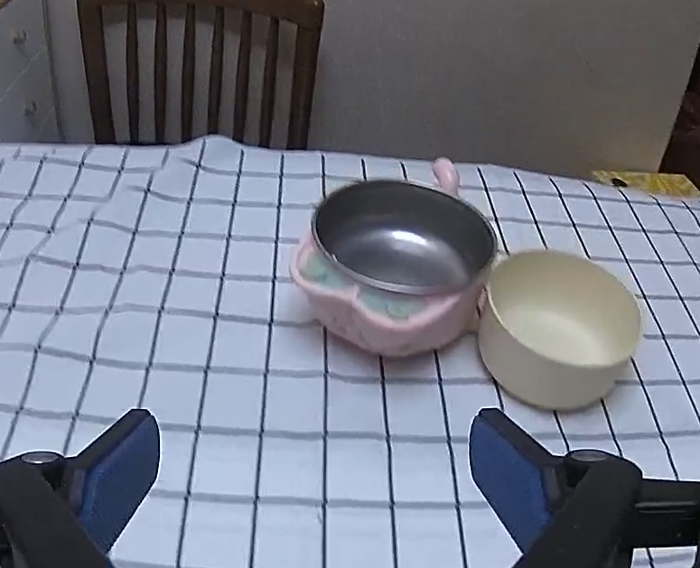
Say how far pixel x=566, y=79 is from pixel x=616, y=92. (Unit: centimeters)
~11.8 centimeters
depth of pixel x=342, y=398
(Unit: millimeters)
~428 millimeters
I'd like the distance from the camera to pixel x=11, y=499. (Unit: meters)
~0.082 meters
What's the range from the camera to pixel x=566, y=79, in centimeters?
~126.5 centimeters
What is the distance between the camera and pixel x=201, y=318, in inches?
~18.3 inches
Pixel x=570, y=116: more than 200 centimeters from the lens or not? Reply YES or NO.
NO
